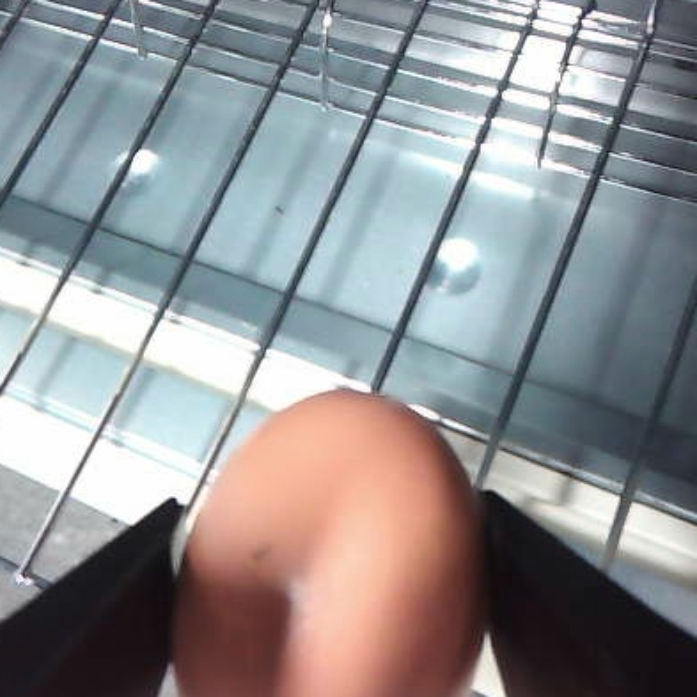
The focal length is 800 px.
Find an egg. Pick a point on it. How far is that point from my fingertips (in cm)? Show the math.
Where the fingertips would meet: pixel (334, 521), depth ≈ 12.3 cm
Egg: pixel (327, 632), depth ≈ 8.8 cm
Ahead = object depth - fingertip depth = 8.8 - 12.3 = -3.5 cm
Right of the fingertips ≈ -0.1 cm
Down from the fingertips ≈ 0.4 cm
Distance = √(ahead² + right² + down²) = √((-3.5)² + (-0.1)² + 0.4²) = 3.5 cm
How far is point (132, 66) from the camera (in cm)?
28.2
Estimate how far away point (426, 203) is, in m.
0.244
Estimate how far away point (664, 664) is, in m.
0.075
